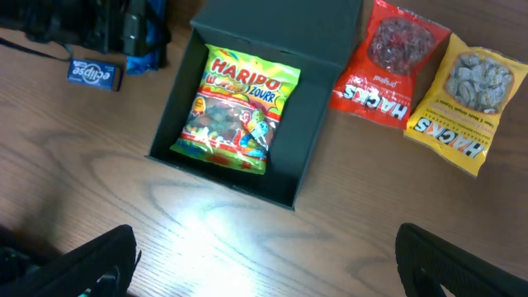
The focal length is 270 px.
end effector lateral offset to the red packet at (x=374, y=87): Right by 154 mm.
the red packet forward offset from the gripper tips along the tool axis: 299 mm.
